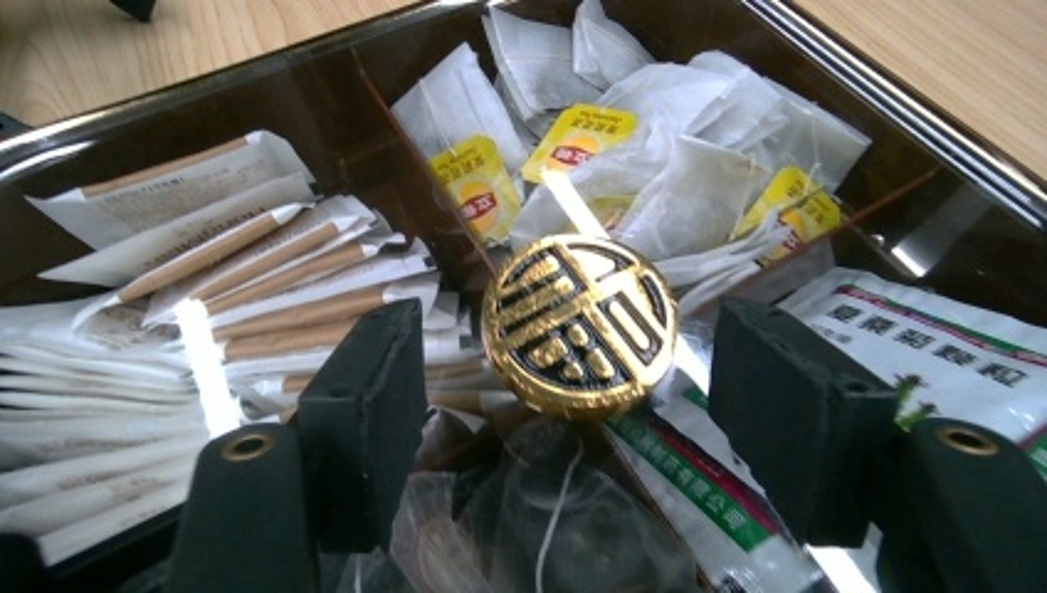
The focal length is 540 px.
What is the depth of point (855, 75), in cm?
15.8
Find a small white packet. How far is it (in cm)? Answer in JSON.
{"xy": [107, 211], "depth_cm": 14.7}
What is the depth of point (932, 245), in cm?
15.9
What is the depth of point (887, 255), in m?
0.17
